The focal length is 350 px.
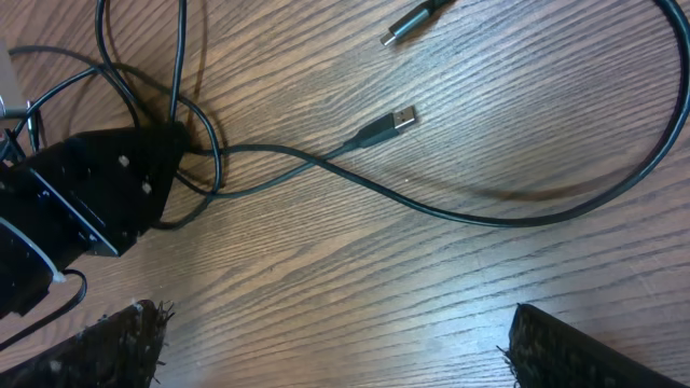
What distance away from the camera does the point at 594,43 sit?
17.4 centimetres

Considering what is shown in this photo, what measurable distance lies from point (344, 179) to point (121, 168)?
137 millimetres

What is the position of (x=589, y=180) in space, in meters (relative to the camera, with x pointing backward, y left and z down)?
(-0.187, -0.133, -0.006)

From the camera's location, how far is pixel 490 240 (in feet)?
0.698

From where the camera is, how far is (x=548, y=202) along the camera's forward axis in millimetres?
197

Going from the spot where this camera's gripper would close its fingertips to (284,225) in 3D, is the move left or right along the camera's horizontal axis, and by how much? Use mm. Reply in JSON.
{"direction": "left", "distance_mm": 44}

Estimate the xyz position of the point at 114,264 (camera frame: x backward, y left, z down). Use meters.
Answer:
(-0.350, 0.229, 0.073)

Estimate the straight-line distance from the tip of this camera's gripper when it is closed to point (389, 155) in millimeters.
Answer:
145

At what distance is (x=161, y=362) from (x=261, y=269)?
0.182 metres

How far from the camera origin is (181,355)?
0.344 meters

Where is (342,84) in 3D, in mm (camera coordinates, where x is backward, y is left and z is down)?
(-225, 0, -69)

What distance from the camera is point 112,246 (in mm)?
194

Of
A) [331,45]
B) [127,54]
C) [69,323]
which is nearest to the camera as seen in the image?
[331,45]

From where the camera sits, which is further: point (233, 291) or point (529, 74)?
point (233, 291)

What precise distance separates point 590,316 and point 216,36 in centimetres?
30.3

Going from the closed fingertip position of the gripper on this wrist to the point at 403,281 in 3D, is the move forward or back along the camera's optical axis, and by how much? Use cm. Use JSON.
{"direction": "forward", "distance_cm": 14.5}

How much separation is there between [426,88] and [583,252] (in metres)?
0.129

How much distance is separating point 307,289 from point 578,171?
0.195m

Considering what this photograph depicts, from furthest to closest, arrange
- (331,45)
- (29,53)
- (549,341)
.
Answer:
(29,53) > (331,45) > (549,341)

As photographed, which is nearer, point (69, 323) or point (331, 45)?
point (331, 45)

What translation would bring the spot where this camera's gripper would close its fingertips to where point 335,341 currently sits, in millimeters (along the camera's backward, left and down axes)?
(-177, 5, 81)

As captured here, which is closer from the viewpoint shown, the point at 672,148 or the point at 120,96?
the point at 672,148

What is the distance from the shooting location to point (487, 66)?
19.3cm

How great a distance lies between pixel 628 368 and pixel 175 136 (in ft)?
0.880

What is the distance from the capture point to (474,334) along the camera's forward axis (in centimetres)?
23.0

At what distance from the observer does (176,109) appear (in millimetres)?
278

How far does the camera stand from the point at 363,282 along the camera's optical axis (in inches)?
9.88
